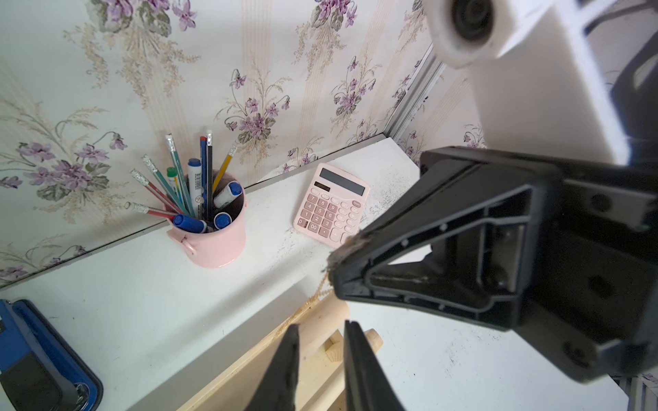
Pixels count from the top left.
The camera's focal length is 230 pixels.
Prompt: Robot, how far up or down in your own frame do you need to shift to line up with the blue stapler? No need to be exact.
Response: Down 0.17 m

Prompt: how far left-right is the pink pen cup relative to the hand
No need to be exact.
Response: Left 0.15 m

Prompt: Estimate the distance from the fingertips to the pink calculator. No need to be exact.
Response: 0.35 m

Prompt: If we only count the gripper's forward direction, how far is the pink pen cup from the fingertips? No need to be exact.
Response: 0.18 m

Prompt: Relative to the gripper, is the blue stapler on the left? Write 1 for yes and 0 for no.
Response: 1

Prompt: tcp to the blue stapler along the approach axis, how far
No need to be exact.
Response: 0.06 m

